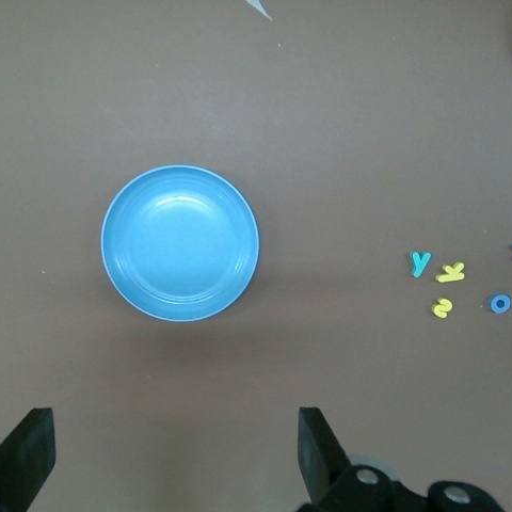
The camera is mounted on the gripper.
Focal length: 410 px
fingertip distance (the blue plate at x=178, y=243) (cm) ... 38.0
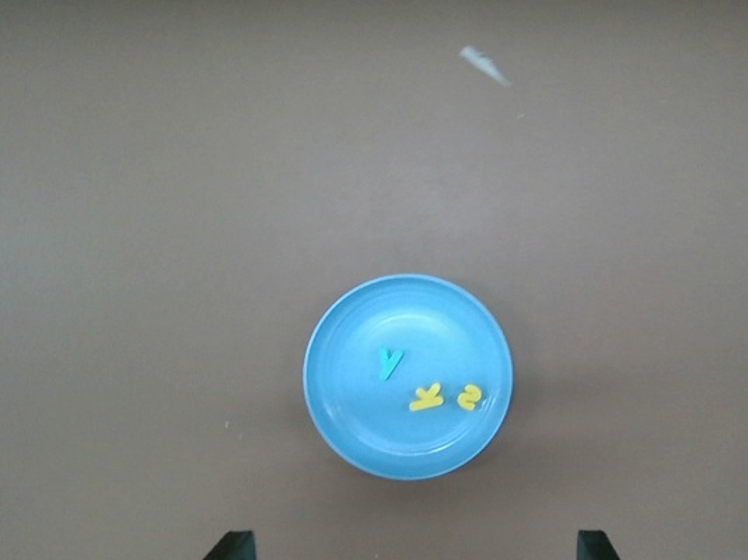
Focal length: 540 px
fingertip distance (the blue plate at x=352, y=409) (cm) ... 37.7
